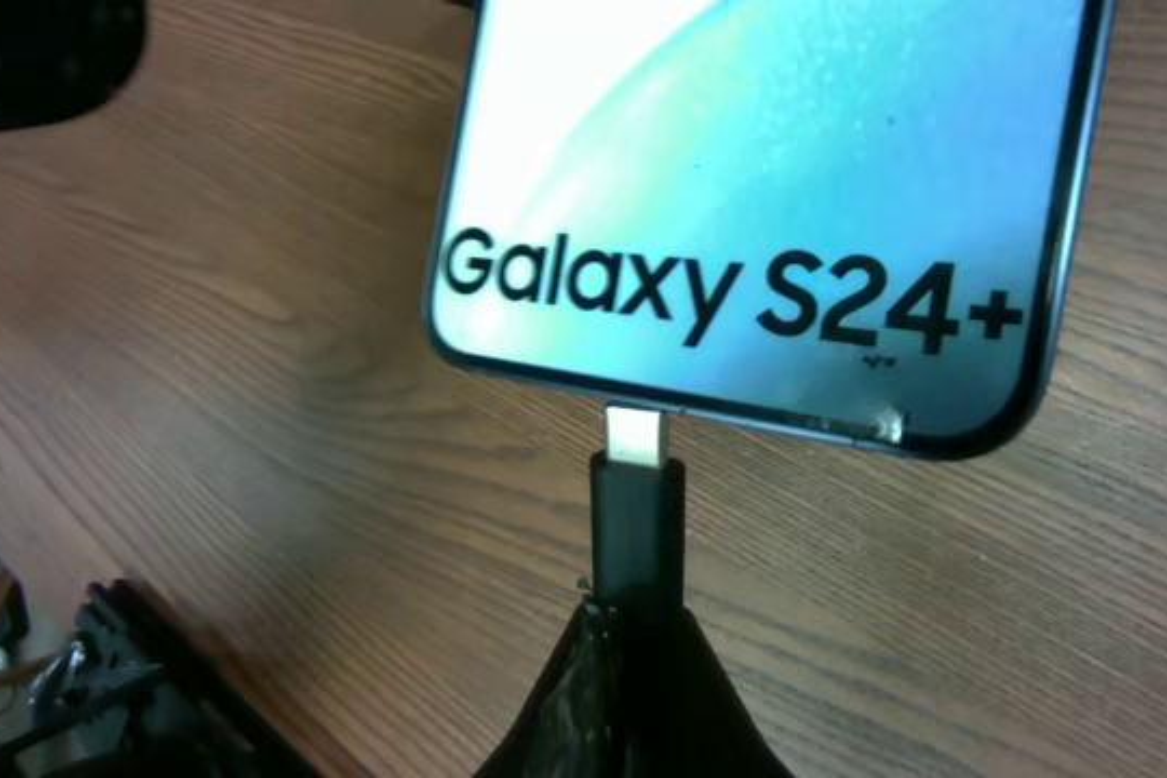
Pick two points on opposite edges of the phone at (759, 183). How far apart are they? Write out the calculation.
Real size ≈ 7.3 cm
Opposite edges: (459, 131), (1072, 238)
Size in the image = √((1072 - 459)² + (238 - 131)²) = 622 px
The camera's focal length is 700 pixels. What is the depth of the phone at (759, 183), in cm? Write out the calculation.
Depth = focal length · real size / size in the image = 700 · 7.3 / 622 = 8.2 cm
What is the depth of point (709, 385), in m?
0.08
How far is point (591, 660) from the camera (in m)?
0.07
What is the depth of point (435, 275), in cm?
9.3
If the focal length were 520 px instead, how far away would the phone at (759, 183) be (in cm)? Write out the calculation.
Depth = focal length · real size / size in the image = 520 · 7.3 / 622 = 6.1 cm
